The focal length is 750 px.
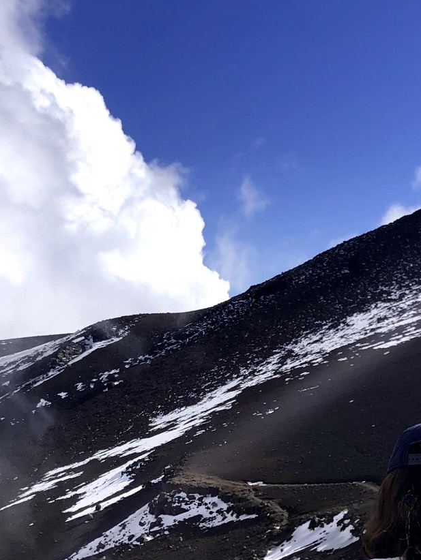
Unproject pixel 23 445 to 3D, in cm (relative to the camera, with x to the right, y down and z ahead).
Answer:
(-1302, 1164, 5106)

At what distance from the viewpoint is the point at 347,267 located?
6858 centimetres

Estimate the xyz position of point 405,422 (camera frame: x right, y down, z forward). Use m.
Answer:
(8.46, 6.23, 31.78)

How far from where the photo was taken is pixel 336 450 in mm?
30878

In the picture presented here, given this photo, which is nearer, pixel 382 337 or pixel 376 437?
pixel 376 437

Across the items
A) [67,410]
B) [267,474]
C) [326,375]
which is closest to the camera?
[267,474]

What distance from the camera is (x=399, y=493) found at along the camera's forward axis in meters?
1.76

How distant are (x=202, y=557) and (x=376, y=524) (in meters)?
23.4

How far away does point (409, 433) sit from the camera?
1.86 metres

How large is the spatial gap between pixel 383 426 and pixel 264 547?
1141 centimetres

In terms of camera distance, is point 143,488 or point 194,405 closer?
point 143,488

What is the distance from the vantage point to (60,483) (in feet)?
133

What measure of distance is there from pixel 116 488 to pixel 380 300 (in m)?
30.9

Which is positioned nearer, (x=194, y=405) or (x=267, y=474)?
(x=267, y=474)

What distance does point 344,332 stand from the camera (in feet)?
176

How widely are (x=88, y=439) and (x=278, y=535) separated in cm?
2783

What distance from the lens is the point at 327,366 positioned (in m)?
46.2

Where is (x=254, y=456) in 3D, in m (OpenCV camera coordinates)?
(2.00, 7.97, 32.84)

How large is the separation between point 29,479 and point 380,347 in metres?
22.9

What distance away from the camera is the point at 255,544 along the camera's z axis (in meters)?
23.0

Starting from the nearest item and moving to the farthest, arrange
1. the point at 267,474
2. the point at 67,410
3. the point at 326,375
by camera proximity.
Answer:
the point at 267,474 < the point at 326,375 < the point at 67,410

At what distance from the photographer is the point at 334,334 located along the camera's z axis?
178 feet

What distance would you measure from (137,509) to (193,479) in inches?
107
